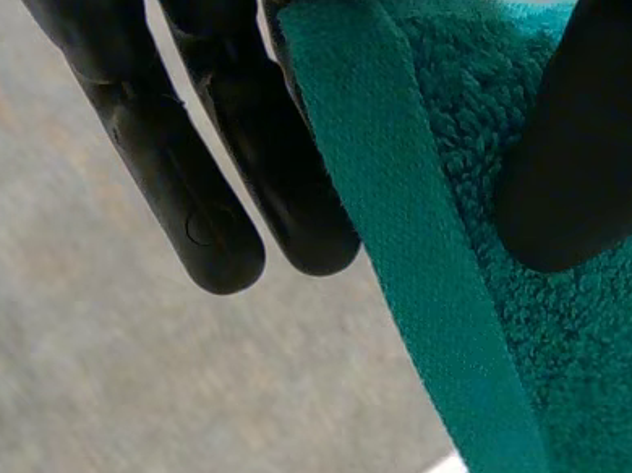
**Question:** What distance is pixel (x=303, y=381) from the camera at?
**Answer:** Around 0.703 m

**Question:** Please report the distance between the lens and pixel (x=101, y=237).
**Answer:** Around 0.688 m

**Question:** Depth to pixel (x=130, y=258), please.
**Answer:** Around 0.690 m

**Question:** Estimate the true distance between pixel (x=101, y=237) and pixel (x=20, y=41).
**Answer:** Around 0.209 m

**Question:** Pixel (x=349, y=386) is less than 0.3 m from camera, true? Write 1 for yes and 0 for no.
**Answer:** 0

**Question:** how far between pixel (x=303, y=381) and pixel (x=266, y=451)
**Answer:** Around 0.086 m

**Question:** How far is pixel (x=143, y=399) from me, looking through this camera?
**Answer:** Around 0.684 m

